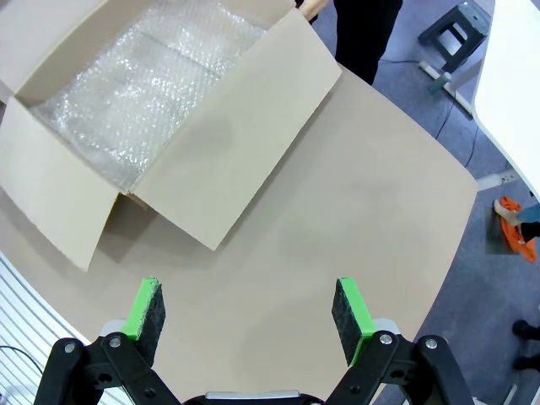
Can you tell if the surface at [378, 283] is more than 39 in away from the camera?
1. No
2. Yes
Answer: 1
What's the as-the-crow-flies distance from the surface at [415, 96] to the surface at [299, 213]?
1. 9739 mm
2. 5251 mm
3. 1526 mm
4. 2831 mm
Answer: 3
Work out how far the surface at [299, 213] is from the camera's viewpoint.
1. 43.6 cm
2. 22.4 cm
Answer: 1
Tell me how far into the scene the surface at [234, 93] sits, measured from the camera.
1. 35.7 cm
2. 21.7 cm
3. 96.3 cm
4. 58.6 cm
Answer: 1
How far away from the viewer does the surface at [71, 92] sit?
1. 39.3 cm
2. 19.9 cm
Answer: 1
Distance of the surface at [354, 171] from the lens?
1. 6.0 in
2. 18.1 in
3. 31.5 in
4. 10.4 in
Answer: 2
